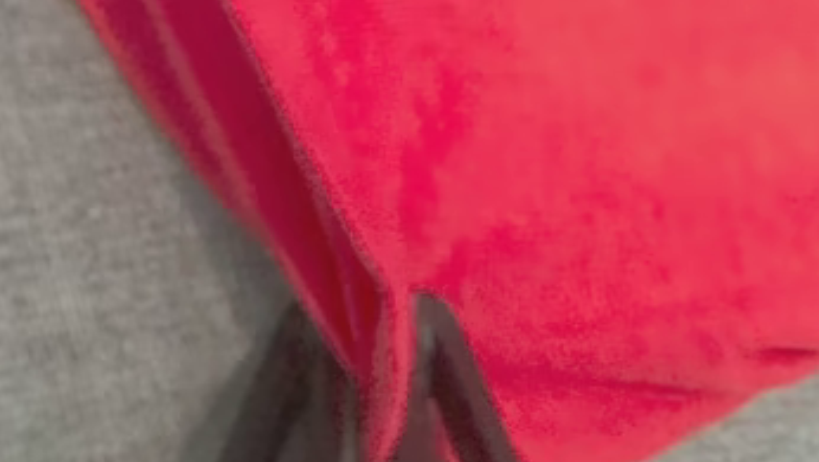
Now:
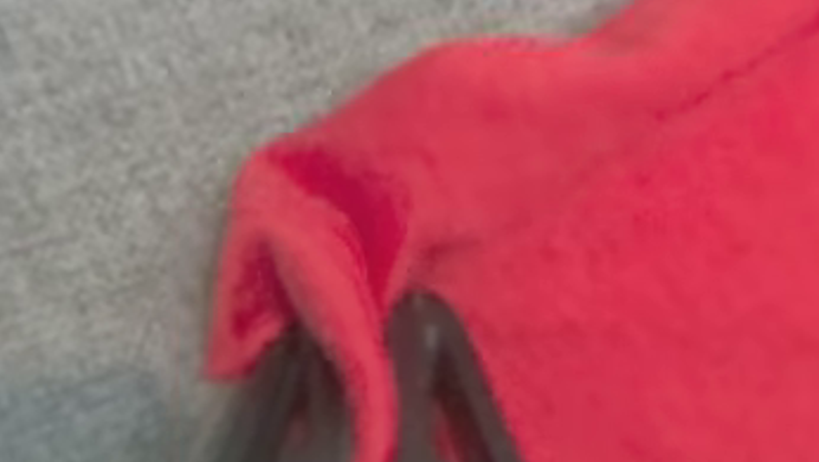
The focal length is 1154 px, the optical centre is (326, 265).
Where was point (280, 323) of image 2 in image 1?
moved
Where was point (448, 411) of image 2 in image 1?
on the gripper
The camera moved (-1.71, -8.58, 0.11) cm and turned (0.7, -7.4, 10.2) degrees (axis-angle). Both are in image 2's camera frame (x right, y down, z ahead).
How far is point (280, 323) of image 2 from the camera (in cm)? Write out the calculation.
Match in image 1: it moved, so can't triangulate
Depth by eye ~ 9.2 cm
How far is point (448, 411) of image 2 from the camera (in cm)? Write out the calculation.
Match in image 1: it moves with the camera, so can't triangulate
Depth by eye ~ 8.9 cm
